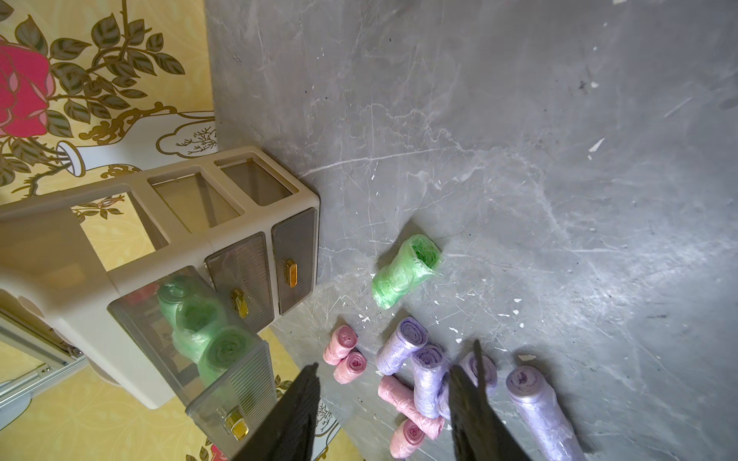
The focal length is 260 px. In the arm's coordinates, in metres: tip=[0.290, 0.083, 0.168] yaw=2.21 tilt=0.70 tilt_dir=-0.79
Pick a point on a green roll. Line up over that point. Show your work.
Green roll: pixel (416, 261)
Spot straight below the gripper: (515, 211)
Offset right in the picture ≈ -0.062 m
Offset up in the picture ≈ -0.056 m
Picture right, in the arm's axes = (cos(yaw), sin(yaw)) = (cos(2.21), sin(2.21)) = (-0.597, 0.803)
Picture up, in the arm's axes = (-sin(yaw), cos(yaw)) = (-0.803, -0.597)
Move = offset right × picture right + offset up × picture up = -0.062 × (-0.597, 0.803) + (-0.056) × (-0.803, -0.597) = (0.082, -0.016) m
New position = tip + move = (0.290, 0.083) + (0.082, -0.016) = (0.372, 0.067) m
Distance to move = √(0.082² + (-0.016)²) = 0.084 m
Lined up already (within 0.02 m)? 0.084 ≥ 0.02, so no
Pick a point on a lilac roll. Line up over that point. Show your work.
Lilac roll: pixel (408, 338)
Spot straight below the gripper: (515, 211)
Offset right in the picture ≈ -0.068 m
Offset up in the picture ≈ -0.176 m
Picture right, in the arm's axes = (cos(yaw), sin(yaw)) = (cos(2.21), sin(2.21)) = (-0.597, 0.803)
Picture up, in the arm's axes = (-sin(yaw), cos(yaw)) = (-0.803, -0.597)
Move = offset right × picture right + offset up × picture up = -0.068 × (-0.597, 0.803) + (-0.176) × (-0.803, -0.597) = (0.182, 0.050) m
New position = tip + move = (0.290, 0.083) + (0.182, 0.050) = (0.472, 0.133) m
Distance to move = √(0.182² + 0.050²) = 0.189 m
Lined up already (within 0.02 m)? 0.189 ≥ 0.02, so no
